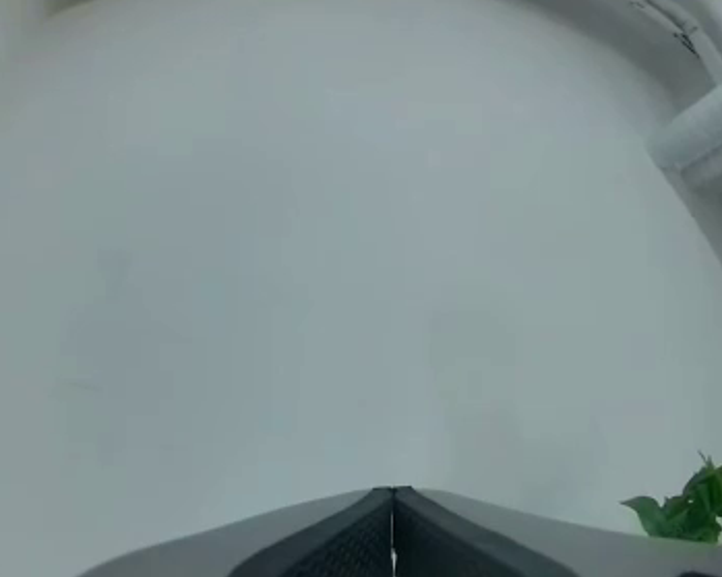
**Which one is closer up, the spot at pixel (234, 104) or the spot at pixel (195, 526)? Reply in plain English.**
In the comparison between the spot at pixel (234, 104) and the spot at pixel (195, 526), the closer to the camera is the spot at pixel (195, 526).

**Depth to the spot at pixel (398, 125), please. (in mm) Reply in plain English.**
The depth of the spot at pixel (398, 125) is 764 millimeters.

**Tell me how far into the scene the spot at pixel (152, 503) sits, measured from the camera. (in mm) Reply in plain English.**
The spot at pixel (152, 503) lies at roughly 506 millimeters from the camera.

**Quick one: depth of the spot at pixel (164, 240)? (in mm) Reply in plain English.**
The picture puts the spot at pixel (164, 240) at a depth of 652 millimeters.

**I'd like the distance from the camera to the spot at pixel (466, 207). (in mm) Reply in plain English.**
The distance from the camera to the spot at pixel (466, 207) is 716 millimeters.

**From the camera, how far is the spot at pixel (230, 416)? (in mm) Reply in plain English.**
The spot at pixel (230, 416) lies at roughly 568 millimeters from the camera.

